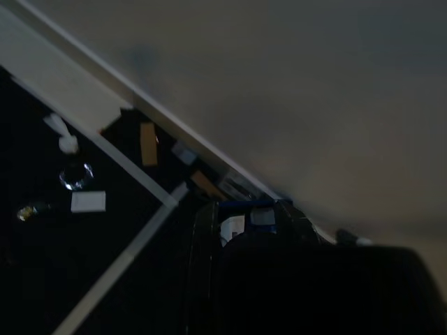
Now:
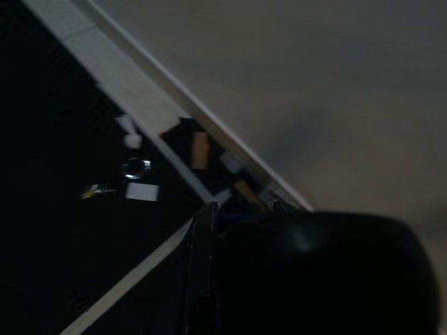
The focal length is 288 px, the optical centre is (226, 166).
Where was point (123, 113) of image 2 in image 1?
[52, 111]
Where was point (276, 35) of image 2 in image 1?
[215, 18]
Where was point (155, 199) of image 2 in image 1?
[103, 207]
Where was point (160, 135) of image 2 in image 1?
[100, 133]
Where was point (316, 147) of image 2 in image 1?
[271, 137]
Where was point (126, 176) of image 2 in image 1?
[66, 186]
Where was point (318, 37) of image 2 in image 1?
[262, 20]
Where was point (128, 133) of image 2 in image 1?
[61, 135]
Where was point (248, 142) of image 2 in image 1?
[200, 131]
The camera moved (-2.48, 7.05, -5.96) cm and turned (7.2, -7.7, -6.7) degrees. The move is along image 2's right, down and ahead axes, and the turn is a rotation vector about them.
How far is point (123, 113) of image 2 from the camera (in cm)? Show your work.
Same point in image 1: (52, 111)
Lens distortion: small
Without the rotation = (52, 111) rotated by (-7.2, 7.7, 6.7) degrees = (109, 134)
Shift in y = 134 - 113 = 21 px
Pixels from centre = 134 - 166 = -32 px
Depth = (focal length * move down - pixels from centre * move ahead) / shift = (288 * 7.05 - (-32) * (-5.96)) / 21 = (2030.4 - 190.72) / 21 = 1839.68 / 21 = 87.6 cm
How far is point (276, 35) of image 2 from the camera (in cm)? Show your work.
Same point in image 1: (215, 18)
Lens distortion: small
Without the rotation = (215, 18) rotated by (-7.2, 7.7, 6.7) degrees = (268, 62)
Shift in y = 62 - 35 = 27 px
Pixels from centre = 62 - 166 = -104 px
Depth = (focal length * move down - pixels from centre * move ahead) / shift = (288 * 7.05 - (-104) * (-5.96)) / 27 = (2030.4 - 619.84) / 27 = 1410.56 / 27 = 52.2 cm
